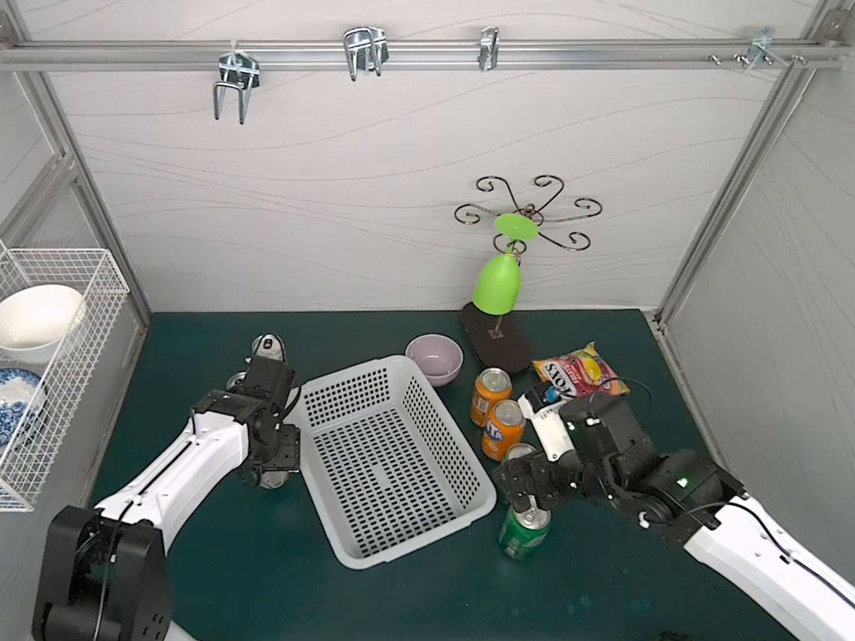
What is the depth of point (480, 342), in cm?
117.3
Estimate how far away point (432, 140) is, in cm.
97.0
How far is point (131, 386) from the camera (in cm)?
112.3
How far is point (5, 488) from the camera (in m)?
0.558
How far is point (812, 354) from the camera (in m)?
0.853
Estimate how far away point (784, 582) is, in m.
0.452
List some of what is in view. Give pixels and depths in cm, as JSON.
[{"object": "orange Fanta can", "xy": [490, 385], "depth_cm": 99.3}, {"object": "black scrolled metal rack", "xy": [523, 223], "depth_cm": 95.1}, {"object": "dark oval stand base", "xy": [495, 341], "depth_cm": 118.6}, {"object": "pink ceramic cup", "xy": [441, 358], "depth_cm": 113.0}, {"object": "green plastic goblet", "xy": [494, 292], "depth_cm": 100.6}]
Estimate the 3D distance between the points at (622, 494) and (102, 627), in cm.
47.9
